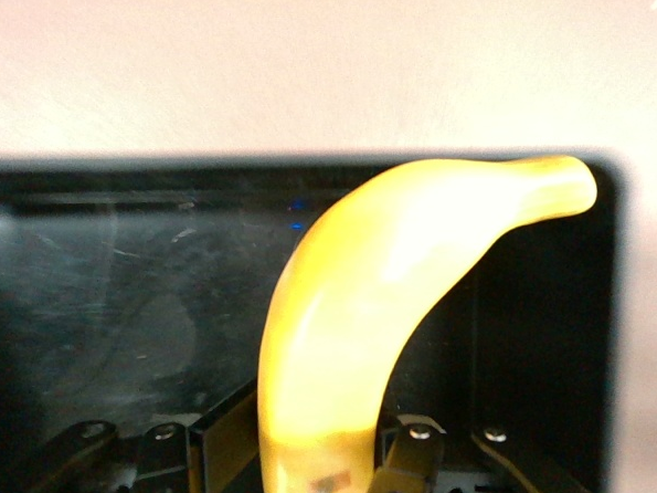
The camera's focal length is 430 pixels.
1. the depth at the banana at pixel column 375, row 297 (mm)? Number only.
101
2. Which of these is closer to the viewer: point column 389, row 234 or point column 370, row 140?
point column 389, row 234
3. Estimate how far from the lens point column 350, row 469 is. Measure in mm. Number only.
107
